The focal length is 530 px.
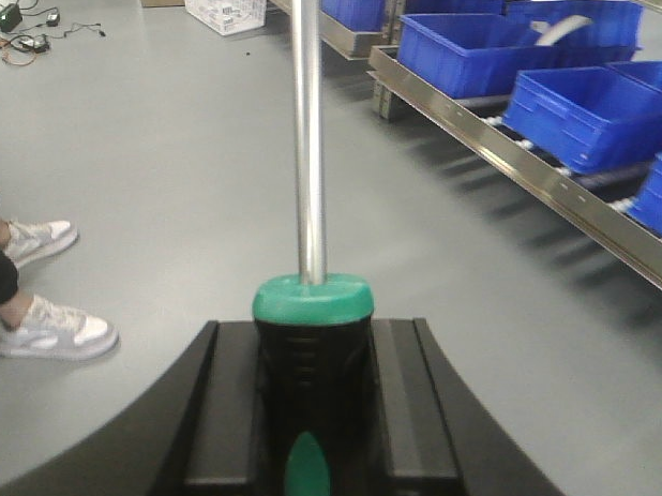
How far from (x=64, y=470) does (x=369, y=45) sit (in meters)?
2.106

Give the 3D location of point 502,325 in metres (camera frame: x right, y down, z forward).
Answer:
(0.472, 0.211, 1.483)

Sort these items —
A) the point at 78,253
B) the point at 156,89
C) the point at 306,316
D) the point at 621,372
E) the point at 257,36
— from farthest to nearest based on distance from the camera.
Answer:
the point at 257,36 > the point at 156,89 > the point at 78,253 > the point at 621,372 > the point at 306,316

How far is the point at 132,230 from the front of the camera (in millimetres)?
1642

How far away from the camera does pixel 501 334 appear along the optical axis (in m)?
1.462

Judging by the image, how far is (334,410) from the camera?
107 millimetres

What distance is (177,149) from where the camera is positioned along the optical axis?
1.983 meters

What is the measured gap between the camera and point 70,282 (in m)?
1.474

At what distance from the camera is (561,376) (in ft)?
4.521

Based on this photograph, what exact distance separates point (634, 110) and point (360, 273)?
39.07 inches

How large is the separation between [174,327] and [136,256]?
300mm

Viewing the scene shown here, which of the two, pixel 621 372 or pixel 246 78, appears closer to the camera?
pixel 621 372

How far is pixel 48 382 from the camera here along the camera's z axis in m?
1.257

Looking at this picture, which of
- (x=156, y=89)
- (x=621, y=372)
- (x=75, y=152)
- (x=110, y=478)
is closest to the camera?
(x=110, y=478)

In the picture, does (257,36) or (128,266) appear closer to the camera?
(128,266)

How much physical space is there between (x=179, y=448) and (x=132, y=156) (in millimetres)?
2013

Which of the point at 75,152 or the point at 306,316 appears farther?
the point at 75,152

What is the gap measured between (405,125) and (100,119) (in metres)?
1.253

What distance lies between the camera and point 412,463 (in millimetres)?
78

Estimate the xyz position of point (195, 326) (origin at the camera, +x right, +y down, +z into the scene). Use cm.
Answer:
(-36.0, 20.7, 140.5)

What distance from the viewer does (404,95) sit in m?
1.810

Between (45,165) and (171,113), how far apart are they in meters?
0.549

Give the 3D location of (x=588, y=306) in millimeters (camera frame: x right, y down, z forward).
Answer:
(735, 167, 1551)
